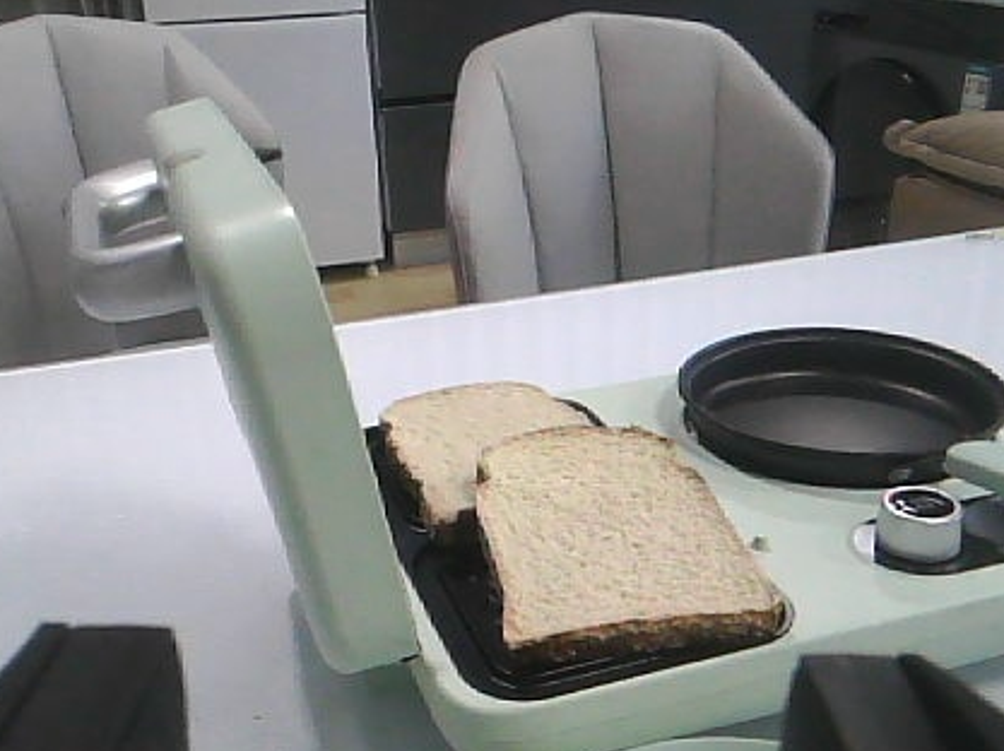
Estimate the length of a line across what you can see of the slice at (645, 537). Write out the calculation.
Physical size ≈ 10.3 cm
Edges: (488, 550), (732, 530)
Apparent size = √((732 - 488)² + (550 - 530)²) = 245 px
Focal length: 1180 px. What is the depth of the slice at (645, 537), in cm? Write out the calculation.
Depth = focal length × physical size / apparent size = 1180 × 10.3 / 245 = 49.6 cm
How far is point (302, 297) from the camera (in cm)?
33.3
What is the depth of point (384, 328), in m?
0.94
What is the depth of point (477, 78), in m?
1.41
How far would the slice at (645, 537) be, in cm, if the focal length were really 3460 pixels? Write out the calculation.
Depth = focal length × physical size / apparent size = 3460 × 10.3 / 245 = 145.5 cm
